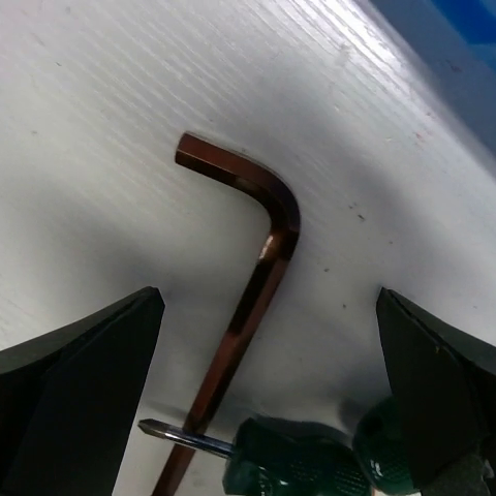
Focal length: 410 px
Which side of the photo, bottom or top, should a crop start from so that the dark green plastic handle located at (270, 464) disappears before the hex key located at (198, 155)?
bottom
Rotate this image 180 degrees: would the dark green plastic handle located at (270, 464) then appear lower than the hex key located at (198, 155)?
no
